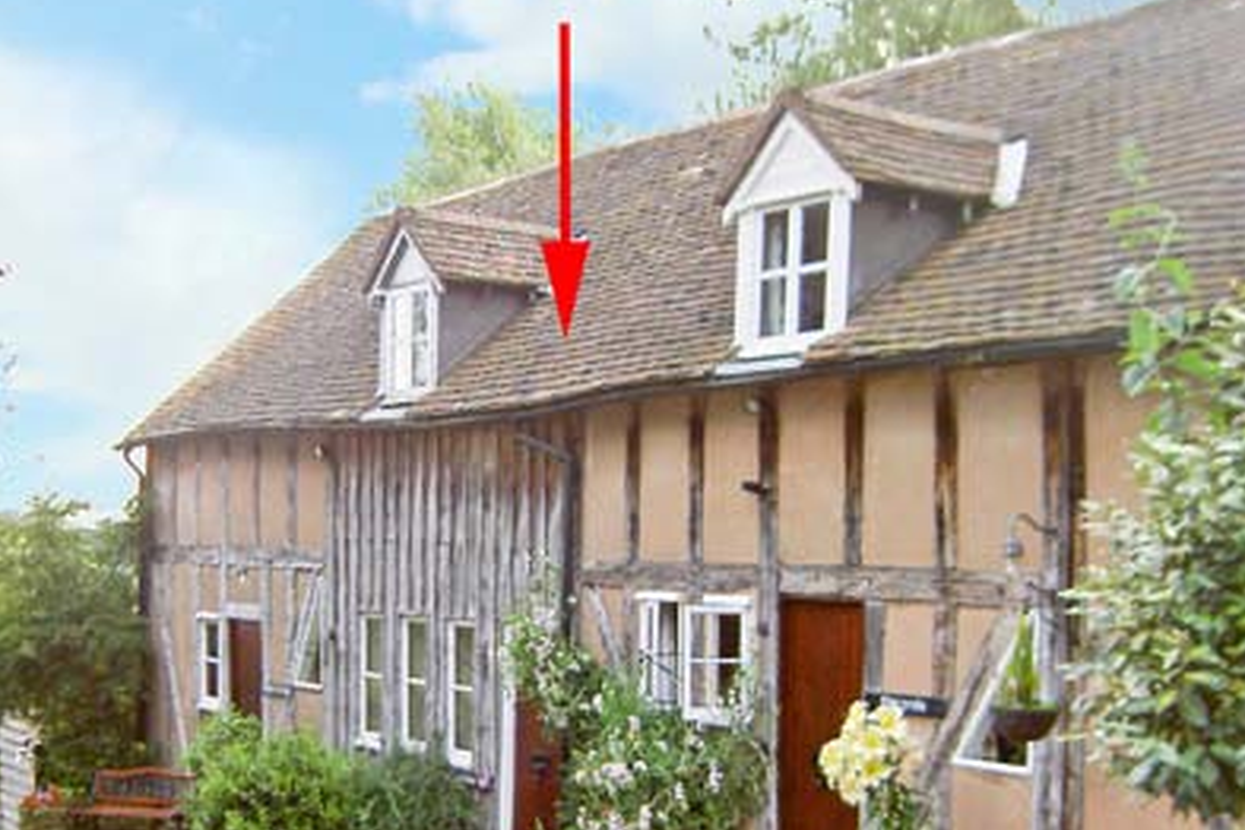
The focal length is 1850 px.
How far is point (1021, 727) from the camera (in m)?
9.734
